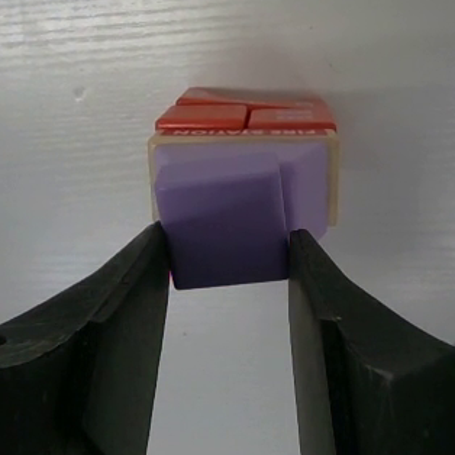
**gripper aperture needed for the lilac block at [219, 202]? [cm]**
Best guess: 3.1 centimeters.

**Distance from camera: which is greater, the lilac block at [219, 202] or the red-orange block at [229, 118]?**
The red-orange block is further.

